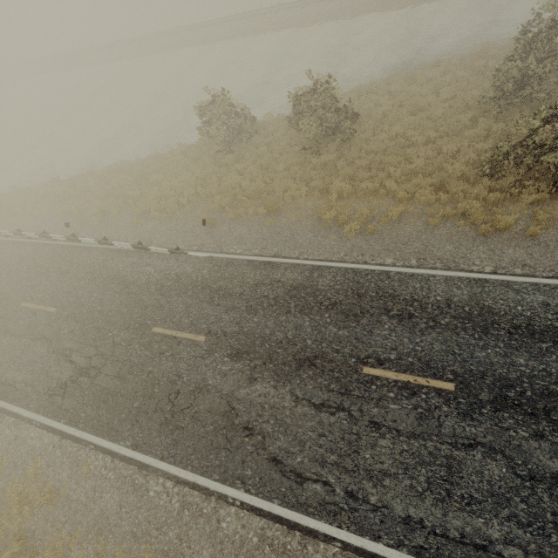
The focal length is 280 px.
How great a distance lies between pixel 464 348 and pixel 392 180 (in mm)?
7452

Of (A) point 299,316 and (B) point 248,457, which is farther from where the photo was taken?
(A) point 299,316

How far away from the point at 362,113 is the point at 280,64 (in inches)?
514

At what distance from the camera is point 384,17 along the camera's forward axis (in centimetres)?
2378

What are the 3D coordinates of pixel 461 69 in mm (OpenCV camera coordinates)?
(10066, -11555, 15375)

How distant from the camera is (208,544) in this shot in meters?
6.66

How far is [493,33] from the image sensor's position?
59.0 ft

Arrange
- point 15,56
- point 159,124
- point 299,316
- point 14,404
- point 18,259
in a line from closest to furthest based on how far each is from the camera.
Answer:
point 299,316 → point 14,404 → point 18,259 → point 159,124 → point 15,56

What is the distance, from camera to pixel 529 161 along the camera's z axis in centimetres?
926

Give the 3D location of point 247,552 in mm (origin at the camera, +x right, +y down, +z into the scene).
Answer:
(-733, 6299, 6430)

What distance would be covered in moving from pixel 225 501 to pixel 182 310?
597 cm

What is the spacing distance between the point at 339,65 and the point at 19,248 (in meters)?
23.9

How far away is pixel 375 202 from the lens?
1143 centimetres

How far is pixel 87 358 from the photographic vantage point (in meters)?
10.1

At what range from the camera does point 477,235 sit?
9.70 m

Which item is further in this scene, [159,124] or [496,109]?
[159,124]

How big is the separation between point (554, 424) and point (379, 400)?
12.2 feet

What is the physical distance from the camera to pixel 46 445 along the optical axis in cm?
891

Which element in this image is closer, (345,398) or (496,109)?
(345,398)

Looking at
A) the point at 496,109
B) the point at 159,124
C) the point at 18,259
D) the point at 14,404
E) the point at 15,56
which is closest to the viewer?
the point at 14,404

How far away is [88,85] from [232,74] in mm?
21723

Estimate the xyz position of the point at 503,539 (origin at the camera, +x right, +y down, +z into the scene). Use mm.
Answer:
(4451, 5160, 5531)

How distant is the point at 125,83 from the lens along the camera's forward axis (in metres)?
31.0
